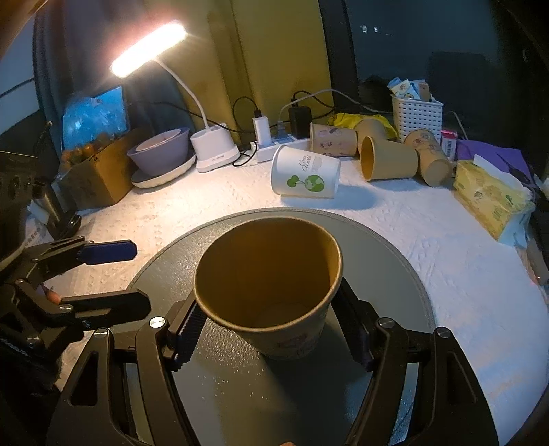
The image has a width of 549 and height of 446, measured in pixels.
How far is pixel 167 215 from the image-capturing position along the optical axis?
324 mm

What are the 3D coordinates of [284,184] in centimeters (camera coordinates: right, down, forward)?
(1.6, -5.2, 27.3)

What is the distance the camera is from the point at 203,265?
0.109 m

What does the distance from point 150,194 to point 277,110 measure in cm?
33.7

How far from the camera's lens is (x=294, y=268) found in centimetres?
13.9

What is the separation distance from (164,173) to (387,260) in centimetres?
46.6

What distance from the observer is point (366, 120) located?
34.5 centimetres

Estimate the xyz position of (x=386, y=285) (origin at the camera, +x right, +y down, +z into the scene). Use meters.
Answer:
(0.101, 0.054, 0.162)

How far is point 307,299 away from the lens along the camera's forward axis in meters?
0.151

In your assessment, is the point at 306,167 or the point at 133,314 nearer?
the point at 133,314

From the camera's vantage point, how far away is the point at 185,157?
454mm

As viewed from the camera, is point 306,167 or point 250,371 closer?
point 250,371

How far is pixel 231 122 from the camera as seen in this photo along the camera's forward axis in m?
0.447

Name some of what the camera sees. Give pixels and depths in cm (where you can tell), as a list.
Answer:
- desk lamp [213, 151]: 45.9 cm
- round grey mat [395, 274]: 16.8 cm
- tissue pack [487, 196]
- brown paper cup [271, 292]: 15.5 cm
- white basket [417, 113]: 29.2 cm

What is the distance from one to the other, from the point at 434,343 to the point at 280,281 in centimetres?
11.2

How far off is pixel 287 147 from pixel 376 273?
195mm

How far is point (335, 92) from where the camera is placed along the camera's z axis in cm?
39.9
